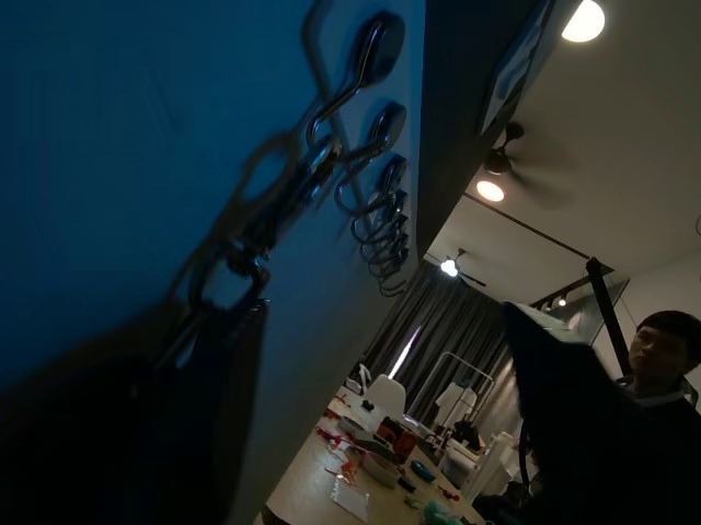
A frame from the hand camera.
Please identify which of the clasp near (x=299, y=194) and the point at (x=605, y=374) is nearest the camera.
the point at (x=605, y=374)
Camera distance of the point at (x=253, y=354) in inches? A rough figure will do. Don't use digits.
four inches
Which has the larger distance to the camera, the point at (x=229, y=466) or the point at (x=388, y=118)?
the point at (x=388, y=118)
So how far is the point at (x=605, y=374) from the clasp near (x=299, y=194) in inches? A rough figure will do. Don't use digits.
three inches
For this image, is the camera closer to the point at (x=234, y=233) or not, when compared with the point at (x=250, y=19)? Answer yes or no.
no
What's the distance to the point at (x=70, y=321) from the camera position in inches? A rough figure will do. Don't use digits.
three inches
